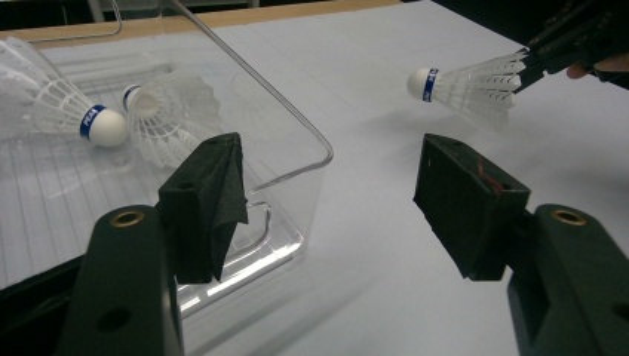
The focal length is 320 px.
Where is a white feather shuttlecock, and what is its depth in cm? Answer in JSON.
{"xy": [472, 89], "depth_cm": 23.0}
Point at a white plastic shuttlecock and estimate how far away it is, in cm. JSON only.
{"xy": [171, 106], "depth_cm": 24.4}
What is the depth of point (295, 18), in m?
0.480
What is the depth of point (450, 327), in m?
0.178
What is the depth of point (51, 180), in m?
0.206
